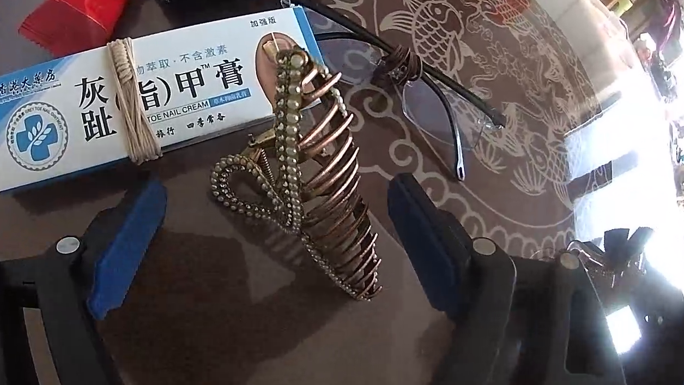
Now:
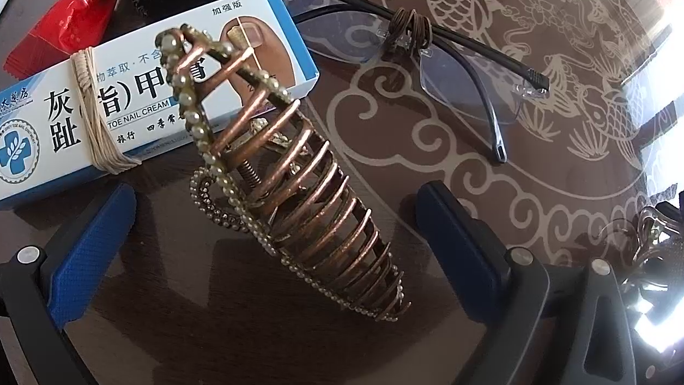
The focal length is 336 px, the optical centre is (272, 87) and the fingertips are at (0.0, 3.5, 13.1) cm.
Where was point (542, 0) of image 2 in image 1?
[507, 53]
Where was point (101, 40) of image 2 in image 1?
[119, 18]
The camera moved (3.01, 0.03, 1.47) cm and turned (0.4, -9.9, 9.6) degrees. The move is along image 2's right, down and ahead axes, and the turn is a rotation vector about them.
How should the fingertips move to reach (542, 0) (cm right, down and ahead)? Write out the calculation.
Match in image 1: (507, 53)
Lens distortion: too large to triangulate
Depth ≈ 17.3 cm
Right of the camera ≈ 18.9 cm
Down from the camera ≈ -6.1 cm
Offset = (right, down, depth) − fingertips = (18.9, -6.1, 17.3) − (0.0, 3.5, 13.1) = (18.9, -9.6, 4.2) cm
Between the fingers? no
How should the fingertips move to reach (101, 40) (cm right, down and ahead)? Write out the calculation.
Match in image 1: (119, 18)
Lens distortion: large, but it has little effect on this depth
Without the rotation = (119, 18) rotated by (-0.4, 9.9, -9.6) degrees = (176, 45)
Shift in x = 176 − 101 = 75 px
Pixels from centre = 176 − 272 = -96 px
Depth = (focal length × move right − pixels from centre × move ahead) / shift = (336 × 3.01 − (-96) × 1.47) / 75 = (1011.36 − (-141.12)) / 75 = 1152.48 / 75 = 15.4 cm
Right of the camera ≈ -8.8 cm
Down from the camera ≈ -2.4 cm
Offset = (right, down, depth) − fingertips = (-8.8, -2.4, 15.4) − (0.0, 3.5, 13.1) = (-8.8, -5.9, 2.3) cm
Between the fingers? no
